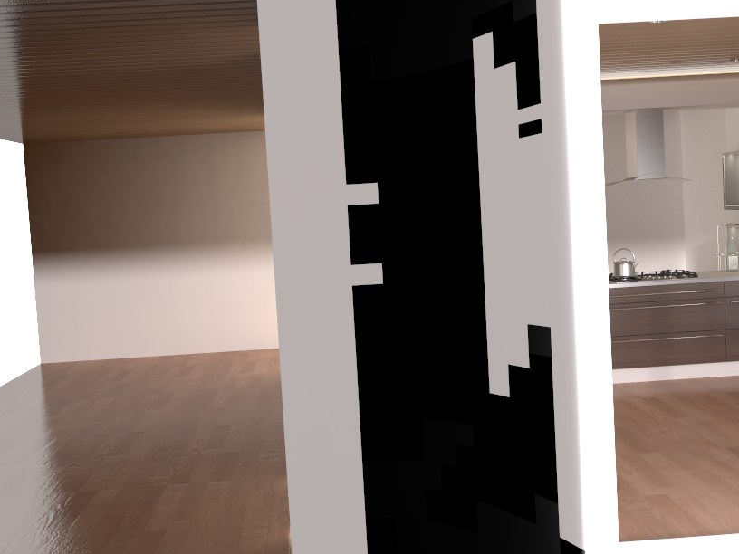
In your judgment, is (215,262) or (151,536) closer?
(151,536)

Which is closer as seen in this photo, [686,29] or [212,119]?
[686,29]

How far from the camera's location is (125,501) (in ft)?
16.2

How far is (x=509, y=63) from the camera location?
140 inches

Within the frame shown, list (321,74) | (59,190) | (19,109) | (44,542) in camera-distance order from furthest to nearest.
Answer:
(59,190) → (19,109) → (44,542) → (321,74)

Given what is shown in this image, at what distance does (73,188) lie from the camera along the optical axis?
31.8 ft

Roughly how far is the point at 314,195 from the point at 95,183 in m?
6.94

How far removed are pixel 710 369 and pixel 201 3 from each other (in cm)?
571

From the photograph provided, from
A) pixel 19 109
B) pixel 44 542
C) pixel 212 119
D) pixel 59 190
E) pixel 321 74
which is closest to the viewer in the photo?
pixel 321 74

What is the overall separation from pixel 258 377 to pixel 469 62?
5430 millimetres

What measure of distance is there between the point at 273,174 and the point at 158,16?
106cm

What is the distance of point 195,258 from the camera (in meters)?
9.85

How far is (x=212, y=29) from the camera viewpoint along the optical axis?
4187 millimetres

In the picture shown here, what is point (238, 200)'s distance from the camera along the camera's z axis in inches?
387

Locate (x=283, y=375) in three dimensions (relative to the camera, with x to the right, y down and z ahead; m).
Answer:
(-0.39, 0.44, 3.60)

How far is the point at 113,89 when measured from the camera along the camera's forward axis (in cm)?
593

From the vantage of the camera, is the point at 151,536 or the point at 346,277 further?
the point at 151,536

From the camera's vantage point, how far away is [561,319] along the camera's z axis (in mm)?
3660

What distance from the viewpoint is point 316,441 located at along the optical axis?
3635 mm

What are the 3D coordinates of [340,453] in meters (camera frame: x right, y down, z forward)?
(-0.13, 0.79, 3.65)

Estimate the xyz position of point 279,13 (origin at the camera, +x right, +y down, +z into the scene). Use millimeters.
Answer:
(-393, -1152, 3460)

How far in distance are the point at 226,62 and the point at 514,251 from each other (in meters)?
2.55

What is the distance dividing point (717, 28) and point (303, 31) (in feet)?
9.71
